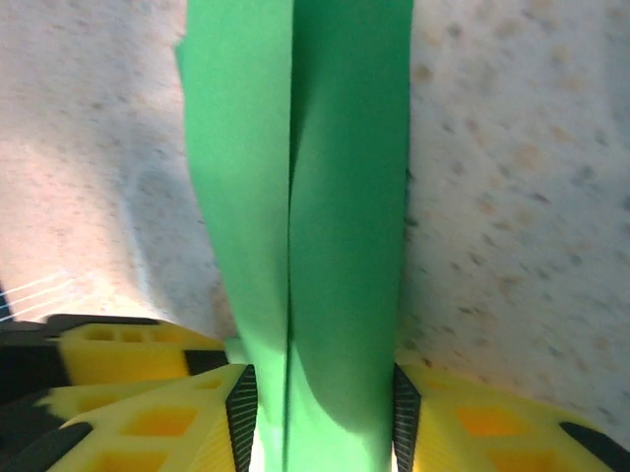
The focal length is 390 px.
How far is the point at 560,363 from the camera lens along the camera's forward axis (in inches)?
2.86

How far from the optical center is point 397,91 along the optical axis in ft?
0.25

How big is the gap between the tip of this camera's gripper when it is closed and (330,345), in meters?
0.01

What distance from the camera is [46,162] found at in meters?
0.23

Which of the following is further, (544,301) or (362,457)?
(362,457)

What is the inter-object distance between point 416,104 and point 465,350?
0.177 ft

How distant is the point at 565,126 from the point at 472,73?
0.69 inches

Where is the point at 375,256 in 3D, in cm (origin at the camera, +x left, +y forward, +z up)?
(-1.3, 8.7, -0.4)

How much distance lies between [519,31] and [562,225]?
3.3 cm

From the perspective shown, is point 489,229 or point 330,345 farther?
point 330,345

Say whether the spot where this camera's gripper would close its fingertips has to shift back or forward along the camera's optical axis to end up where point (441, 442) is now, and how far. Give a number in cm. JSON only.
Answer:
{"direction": "back", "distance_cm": 3.4}

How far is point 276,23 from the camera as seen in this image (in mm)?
83

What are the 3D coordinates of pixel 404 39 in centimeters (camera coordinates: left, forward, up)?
(-1.7, 7.2, 3.8)

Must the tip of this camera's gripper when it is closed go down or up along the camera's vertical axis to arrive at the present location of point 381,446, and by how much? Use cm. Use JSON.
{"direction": "down", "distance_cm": 2.2}

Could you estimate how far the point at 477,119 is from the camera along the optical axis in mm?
69

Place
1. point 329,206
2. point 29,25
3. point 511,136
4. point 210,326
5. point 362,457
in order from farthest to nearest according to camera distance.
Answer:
point 29,25 → point 210,326 → point 362,457 → point 329,206 → point 511,136

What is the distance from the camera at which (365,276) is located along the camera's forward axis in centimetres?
8.9

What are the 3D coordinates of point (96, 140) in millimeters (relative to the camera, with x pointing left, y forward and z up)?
(101, 175, 46)

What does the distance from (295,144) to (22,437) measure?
93 mm

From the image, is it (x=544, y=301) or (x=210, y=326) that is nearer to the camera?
(x=544, y=301)

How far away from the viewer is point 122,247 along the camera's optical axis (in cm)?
19.5

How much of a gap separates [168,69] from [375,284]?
0.10 metres

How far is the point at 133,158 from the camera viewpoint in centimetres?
15.8

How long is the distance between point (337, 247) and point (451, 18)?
0.05m

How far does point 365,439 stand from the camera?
4.15 inches

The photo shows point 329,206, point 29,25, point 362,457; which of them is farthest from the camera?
point 29,25

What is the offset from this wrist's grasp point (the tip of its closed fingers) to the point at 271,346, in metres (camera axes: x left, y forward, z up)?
(0.016, 0.029, 0.001)
